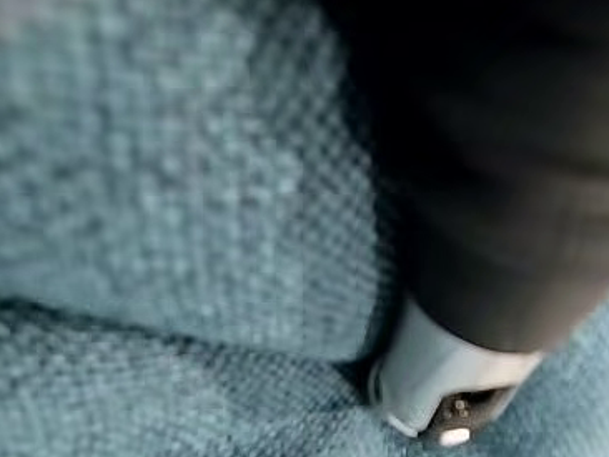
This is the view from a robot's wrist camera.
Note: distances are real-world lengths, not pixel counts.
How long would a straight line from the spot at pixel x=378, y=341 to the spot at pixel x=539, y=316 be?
0.026 meters
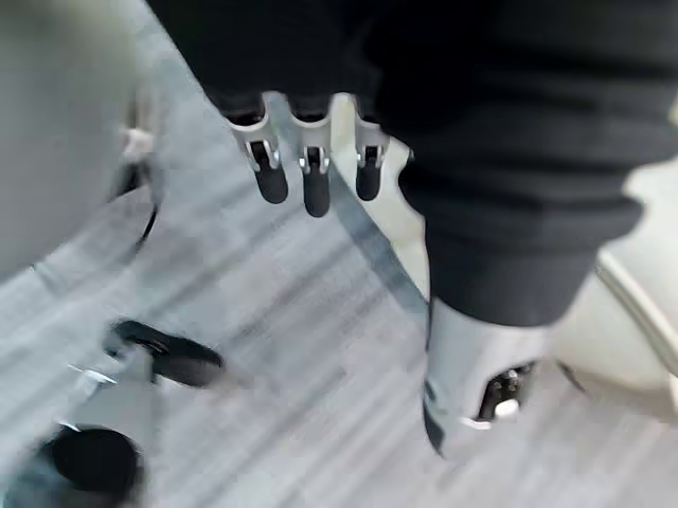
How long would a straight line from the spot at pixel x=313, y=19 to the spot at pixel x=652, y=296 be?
0.360 meters
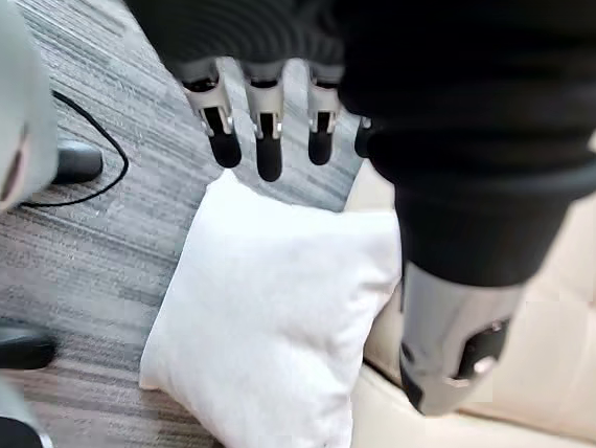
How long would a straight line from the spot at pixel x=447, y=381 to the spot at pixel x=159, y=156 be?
0.565 meters
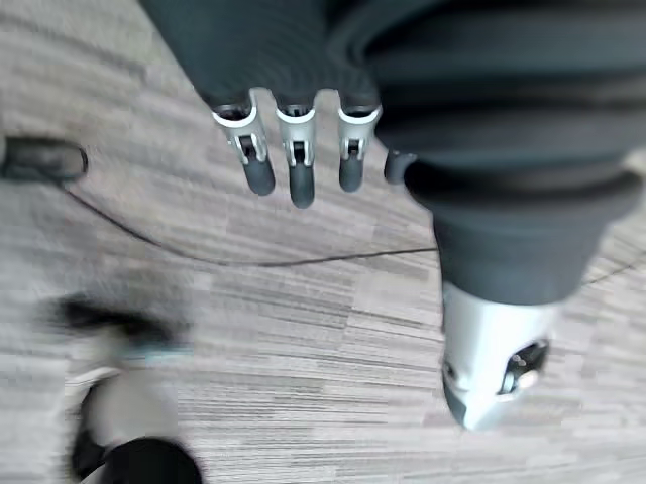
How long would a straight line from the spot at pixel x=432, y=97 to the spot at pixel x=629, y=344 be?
1.598 meters
